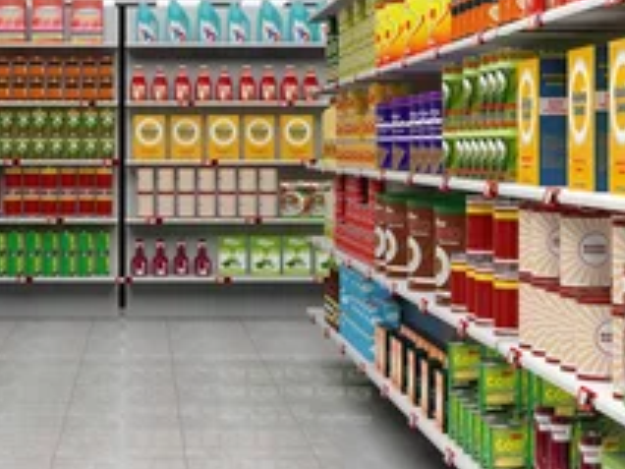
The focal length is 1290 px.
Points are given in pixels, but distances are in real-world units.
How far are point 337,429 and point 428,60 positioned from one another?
6.58 ft

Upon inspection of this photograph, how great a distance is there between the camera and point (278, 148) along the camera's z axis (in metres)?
10.2

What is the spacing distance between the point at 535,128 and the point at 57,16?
7.06 m

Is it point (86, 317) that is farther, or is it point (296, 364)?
point (86, 317)

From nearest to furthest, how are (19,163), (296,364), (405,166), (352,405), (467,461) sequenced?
(467,461), (405,166), (352,405), (296,364), (19,163)

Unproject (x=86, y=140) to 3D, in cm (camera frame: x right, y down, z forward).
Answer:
(-179, -75, 1016)

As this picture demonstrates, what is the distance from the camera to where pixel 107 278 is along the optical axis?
403 inches

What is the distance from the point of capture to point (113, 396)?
23.2ft

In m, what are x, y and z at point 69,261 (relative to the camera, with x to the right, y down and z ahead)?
(-1.94, 0.22, 10.21)

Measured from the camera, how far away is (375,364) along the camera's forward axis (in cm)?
653

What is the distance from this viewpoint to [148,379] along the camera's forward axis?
7.62m

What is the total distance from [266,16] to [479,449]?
6249mm

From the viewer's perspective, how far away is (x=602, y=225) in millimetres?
3722

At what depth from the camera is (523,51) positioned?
4522 millimetres

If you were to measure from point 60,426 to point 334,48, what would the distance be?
3.04m

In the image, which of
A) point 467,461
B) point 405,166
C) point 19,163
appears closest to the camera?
point 467,461

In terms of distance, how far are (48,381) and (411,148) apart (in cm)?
296

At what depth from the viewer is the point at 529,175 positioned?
3934 millimetres

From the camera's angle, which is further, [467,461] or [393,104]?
[393,104]

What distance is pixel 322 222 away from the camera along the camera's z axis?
10354mm

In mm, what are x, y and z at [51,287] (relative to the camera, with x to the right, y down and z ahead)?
(-2122, 438, 10409)

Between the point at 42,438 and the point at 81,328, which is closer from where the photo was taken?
the point at 42,438

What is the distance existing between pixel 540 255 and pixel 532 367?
14.1 inches
